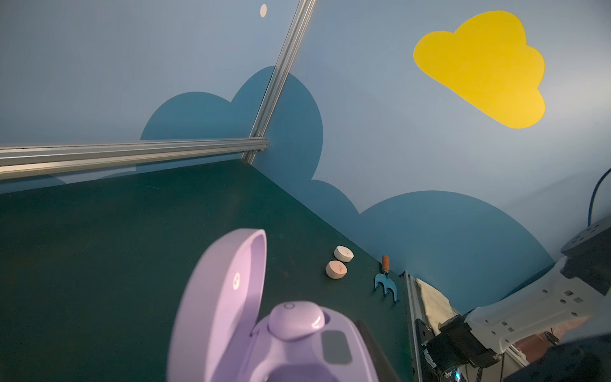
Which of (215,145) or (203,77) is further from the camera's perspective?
(215,145)

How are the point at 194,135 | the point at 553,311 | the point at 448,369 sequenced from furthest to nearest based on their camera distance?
the point at 194,135
the point at 448,369
the point at 553,311

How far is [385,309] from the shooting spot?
1.827 ft

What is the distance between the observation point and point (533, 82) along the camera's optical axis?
1.697 ft

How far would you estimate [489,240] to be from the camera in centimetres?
65.5

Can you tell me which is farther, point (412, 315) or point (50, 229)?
point (412, 315)

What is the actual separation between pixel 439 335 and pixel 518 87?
58.9 centimetres

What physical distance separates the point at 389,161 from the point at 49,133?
755 millimetres

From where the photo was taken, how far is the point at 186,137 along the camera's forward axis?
54.4 cm

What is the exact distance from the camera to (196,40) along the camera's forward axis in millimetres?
430

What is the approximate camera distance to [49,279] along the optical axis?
26.5 centimetres

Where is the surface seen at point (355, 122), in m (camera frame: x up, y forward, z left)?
(0.265, 0.681, -0.177)

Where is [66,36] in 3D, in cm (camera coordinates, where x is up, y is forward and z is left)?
(22.0, 28.6, 31.0)

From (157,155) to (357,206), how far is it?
0.602m

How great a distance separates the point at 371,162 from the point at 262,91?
42.2cm

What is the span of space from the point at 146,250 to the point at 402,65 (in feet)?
2.409

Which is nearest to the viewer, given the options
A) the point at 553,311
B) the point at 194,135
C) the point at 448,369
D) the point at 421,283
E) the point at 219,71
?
the point at 553,311

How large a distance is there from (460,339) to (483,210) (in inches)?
15.19

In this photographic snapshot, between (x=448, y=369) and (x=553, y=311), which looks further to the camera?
(x=448, y=369)

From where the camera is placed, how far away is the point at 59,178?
362mm

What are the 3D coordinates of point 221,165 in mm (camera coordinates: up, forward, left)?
(142, 697, 257)

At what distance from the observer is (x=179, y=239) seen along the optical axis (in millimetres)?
403

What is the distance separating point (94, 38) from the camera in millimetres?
308
